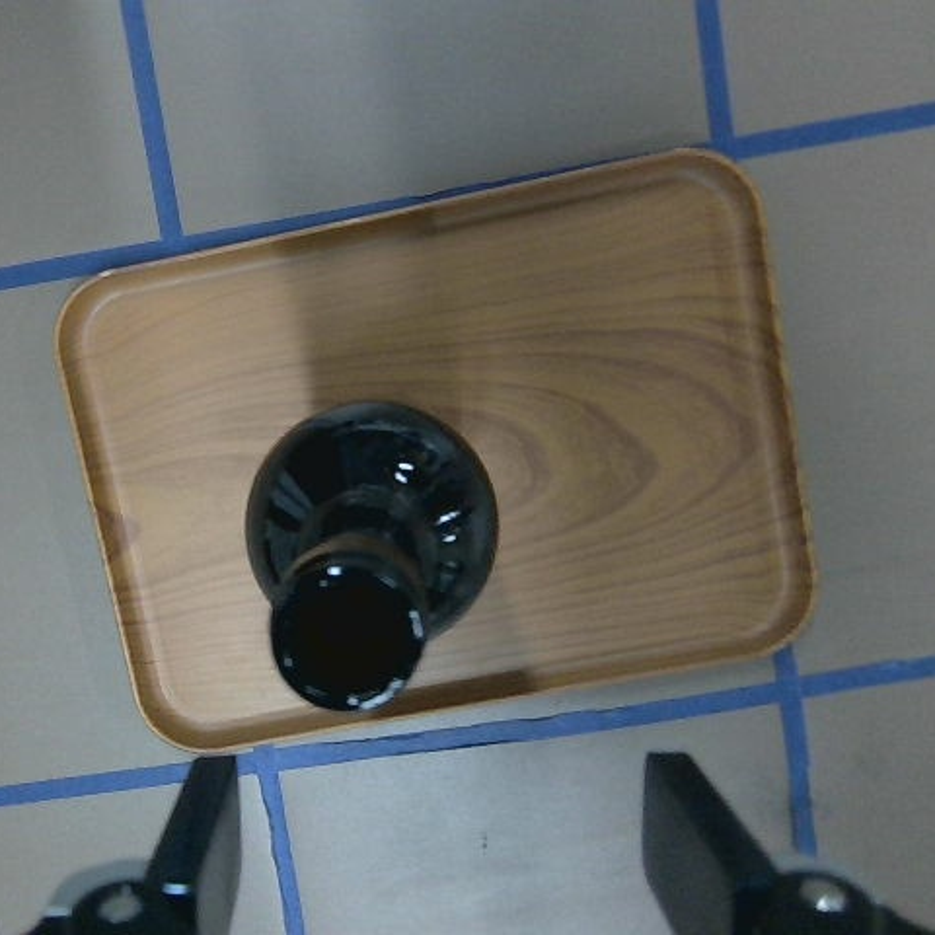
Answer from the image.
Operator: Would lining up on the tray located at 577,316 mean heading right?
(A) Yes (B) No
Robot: A
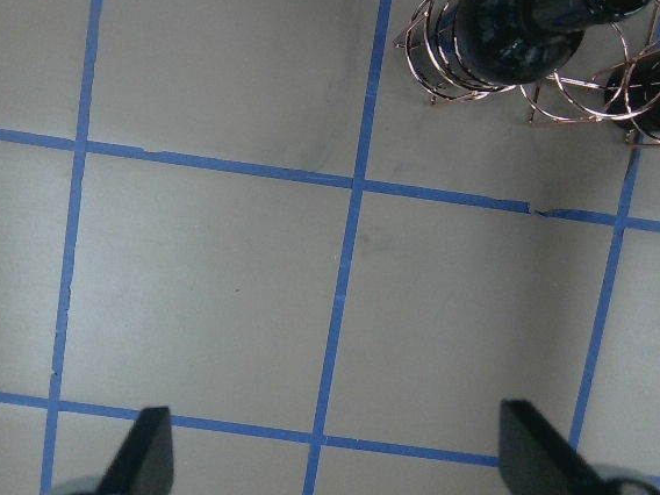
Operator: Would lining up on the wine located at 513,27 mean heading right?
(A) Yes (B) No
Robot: A
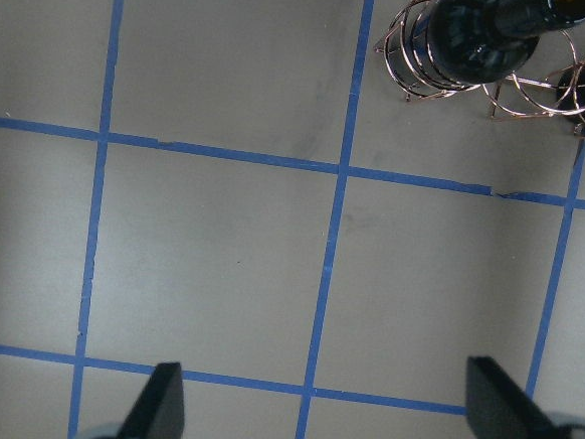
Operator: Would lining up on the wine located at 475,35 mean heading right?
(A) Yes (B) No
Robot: A
